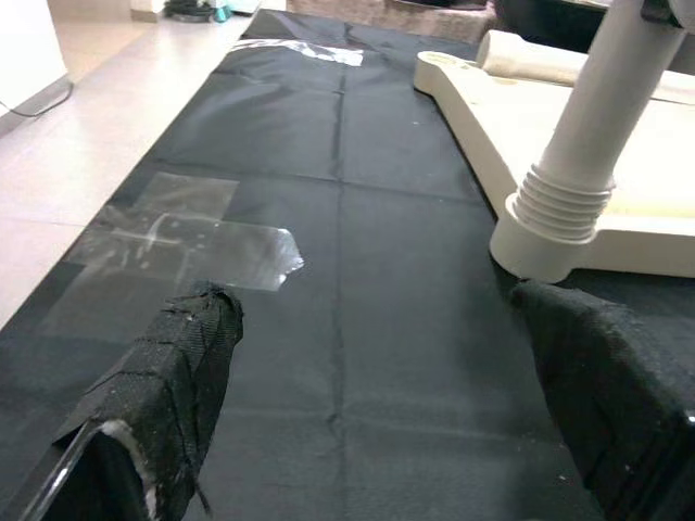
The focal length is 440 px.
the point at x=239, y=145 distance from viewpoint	33.9 cm
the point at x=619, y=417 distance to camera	6.8 cm
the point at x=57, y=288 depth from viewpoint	20.2 cm
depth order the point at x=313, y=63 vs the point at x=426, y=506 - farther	the point at x=313, y=63
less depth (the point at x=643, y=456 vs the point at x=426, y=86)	the point at x=643, y=456
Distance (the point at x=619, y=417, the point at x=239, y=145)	32.1 cm
